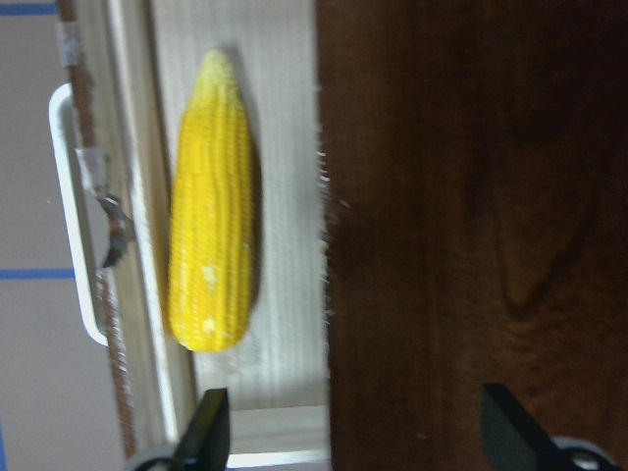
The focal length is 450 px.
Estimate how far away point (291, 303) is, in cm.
31.0
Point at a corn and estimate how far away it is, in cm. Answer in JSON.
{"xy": [212, 205], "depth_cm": 26.3}
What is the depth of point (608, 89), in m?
0.212
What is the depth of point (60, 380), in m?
0.460
